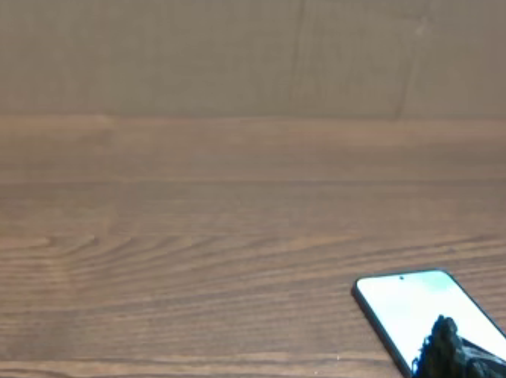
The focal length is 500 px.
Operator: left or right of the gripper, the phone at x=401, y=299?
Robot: right
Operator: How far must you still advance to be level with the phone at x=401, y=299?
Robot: 19.7 centimetres
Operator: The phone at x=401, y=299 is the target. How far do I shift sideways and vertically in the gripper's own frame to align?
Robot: right by 14.4 centimetres; down by 15.1 centimetres
